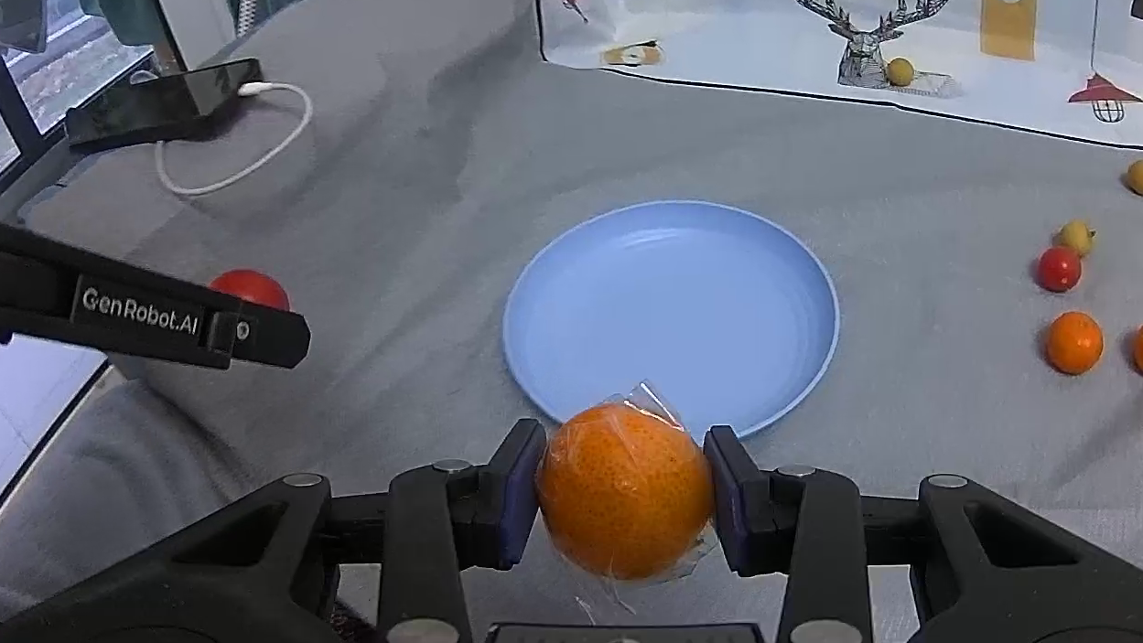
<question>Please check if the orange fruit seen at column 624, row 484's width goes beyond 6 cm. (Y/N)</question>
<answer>N</answer>
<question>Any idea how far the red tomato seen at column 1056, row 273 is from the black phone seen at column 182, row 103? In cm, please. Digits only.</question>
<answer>58.5</answer>
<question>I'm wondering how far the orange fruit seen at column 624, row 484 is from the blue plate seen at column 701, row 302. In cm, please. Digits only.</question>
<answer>31.5</answer>
